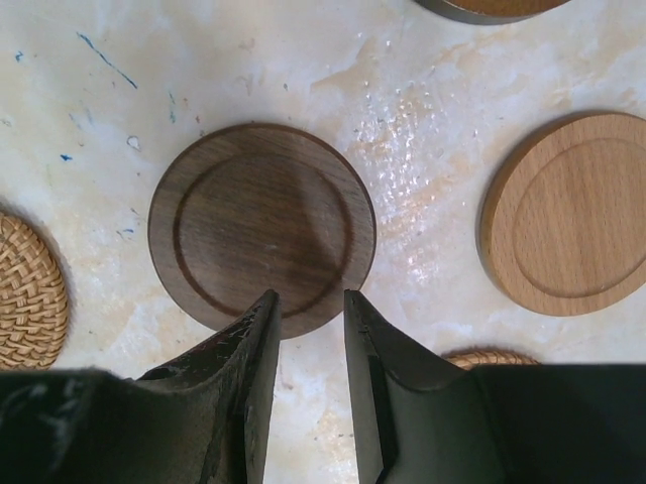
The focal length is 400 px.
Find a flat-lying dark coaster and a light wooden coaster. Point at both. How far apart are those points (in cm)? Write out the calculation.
Flat-lying dark coaster: pixel (262, 226), depth ≈ 15.2 cm
Light wooden coaster: pixel (570, 226), depth ≈ 16.7 cm
Difference in the image plane ≈ 12.9 cm
Depth difference = 16.7 - 15.2 = 1.5 cm
Distance = sqrt(difference in the image plane^2 + depth difference^2) = sqrt(12.9^2 + 1.5^2) = 13.0 cm
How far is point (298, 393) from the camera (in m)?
0.19
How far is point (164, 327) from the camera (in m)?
0.17
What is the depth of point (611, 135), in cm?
15.5
